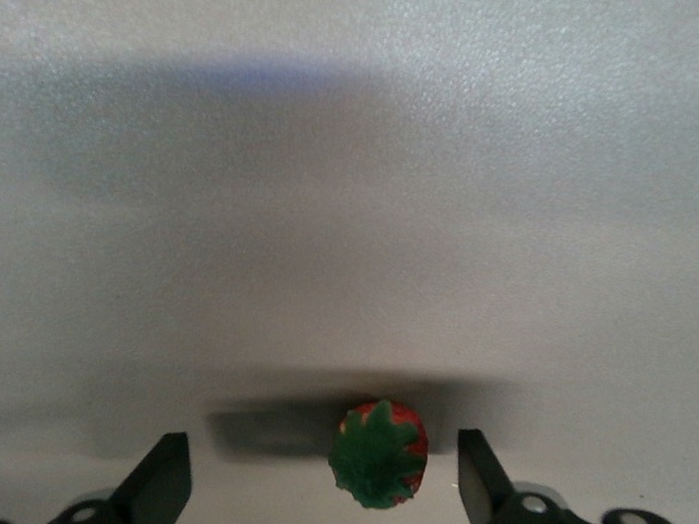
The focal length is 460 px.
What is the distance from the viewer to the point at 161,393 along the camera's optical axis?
15.0cm

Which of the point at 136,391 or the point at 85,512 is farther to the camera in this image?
the point at 136,391

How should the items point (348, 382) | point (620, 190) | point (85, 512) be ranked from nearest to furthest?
point (85, 512), point (620, 190), point (348, 382)

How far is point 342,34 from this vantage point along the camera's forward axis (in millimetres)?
114

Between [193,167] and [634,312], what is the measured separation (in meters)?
0.137

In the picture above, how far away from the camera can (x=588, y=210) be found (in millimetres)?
128

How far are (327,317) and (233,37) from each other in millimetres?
80

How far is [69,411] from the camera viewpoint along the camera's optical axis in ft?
0.503

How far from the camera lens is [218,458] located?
0.521ft

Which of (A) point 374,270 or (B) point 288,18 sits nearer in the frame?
(B) point 288,18

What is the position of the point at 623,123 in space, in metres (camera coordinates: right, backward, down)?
(0.073, -0.120, -0.037)

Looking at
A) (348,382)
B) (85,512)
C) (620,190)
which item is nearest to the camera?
(85,512)

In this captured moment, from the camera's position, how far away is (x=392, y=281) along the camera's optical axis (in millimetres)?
136

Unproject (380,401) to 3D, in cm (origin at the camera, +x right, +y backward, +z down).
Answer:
(1.0, -14.2, 4.3)

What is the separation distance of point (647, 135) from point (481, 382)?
8.6 cm

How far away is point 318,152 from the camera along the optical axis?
124 mm

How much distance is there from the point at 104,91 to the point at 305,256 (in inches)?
2.66

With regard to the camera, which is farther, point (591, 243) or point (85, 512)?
point (591, 243)

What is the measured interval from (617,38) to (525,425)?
0.118m

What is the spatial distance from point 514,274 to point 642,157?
0.046m

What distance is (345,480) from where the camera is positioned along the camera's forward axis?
13.8cm

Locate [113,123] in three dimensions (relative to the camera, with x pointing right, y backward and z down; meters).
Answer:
(-0.063, -0.122, -0.037)

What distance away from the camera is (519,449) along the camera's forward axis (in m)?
0.156
